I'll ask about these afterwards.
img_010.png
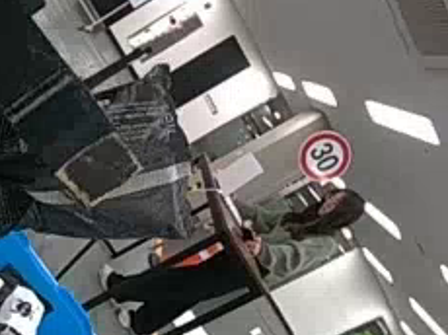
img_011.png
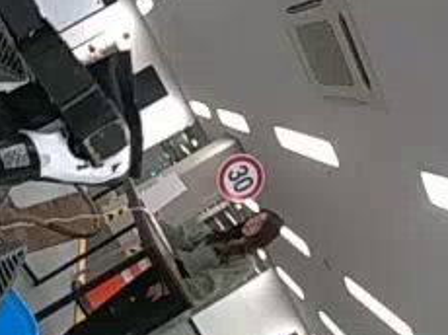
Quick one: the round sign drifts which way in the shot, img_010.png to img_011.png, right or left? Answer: Left
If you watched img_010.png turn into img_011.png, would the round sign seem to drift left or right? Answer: Left
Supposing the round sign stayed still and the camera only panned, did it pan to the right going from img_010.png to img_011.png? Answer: Yes
